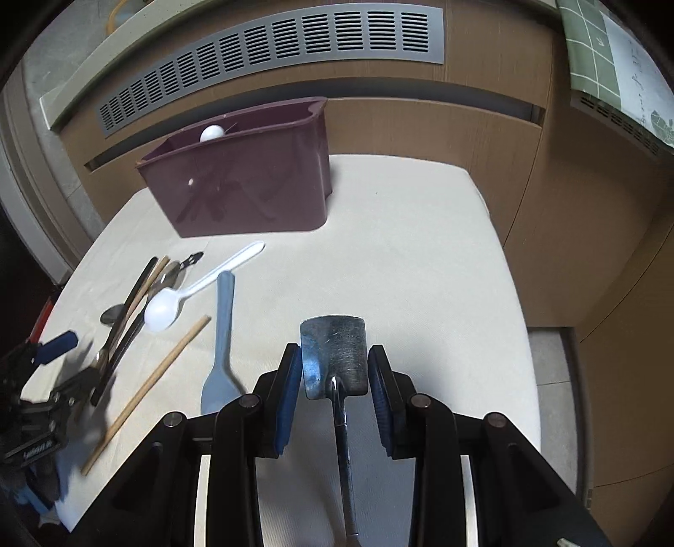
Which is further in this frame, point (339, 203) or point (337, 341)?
point (339, 203)

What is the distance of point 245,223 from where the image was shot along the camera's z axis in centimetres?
23.1

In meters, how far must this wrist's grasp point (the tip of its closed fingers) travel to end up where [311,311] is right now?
0.058

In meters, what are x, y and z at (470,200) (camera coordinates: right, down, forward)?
(0.148, -0.094, 0.247)

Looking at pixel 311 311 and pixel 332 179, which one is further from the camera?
pixel 332 179

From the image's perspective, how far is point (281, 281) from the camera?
0.201 meters

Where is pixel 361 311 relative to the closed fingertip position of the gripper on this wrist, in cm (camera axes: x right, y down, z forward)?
(1.7, -1.9, 4.8)

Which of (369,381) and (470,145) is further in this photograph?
(470,145)

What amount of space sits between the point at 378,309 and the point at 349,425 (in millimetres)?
80

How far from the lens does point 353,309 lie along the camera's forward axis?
0.585 feet

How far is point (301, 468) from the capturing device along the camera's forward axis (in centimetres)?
11.6

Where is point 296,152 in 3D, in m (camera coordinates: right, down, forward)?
(-0.029, -0.097, 0.170)

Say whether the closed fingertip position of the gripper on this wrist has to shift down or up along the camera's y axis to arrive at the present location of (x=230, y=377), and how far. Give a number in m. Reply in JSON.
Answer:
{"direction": "down", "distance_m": 0.024}

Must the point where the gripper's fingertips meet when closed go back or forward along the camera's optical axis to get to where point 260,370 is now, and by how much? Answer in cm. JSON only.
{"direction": "forward", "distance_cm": 2.7}

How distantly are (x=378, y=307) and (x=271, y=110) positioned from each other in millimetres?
207

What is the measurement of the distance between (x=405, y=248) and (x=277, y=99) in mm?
260

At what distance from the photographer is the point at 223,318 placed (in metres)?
0.181

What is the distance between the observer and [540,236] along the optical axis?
0.348 meters

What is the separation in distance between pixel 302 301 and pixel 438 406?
131mm

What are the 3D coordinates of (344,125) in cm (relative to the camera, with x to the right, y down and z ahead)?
(1.2, -20.7, 29.0)

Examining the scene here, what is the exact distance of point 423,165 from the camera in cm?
29.6

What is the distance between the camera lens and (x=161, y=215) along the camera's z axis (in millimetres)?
302

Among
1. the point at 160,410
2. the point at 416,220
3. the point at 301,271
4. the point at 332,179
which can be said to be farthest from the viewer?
the point at 332,179

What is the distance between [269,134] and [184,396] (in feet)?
0.634

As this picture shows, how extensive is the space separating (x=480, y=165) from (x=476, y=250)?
0.589 feet

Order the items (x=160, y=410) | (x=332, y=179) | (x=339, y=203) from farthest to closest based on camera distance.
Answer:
(x=332, y=179) → (x=339, y=203) → (x=160, y=410)

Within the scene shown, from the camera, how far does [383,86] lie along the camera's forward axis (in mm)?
242
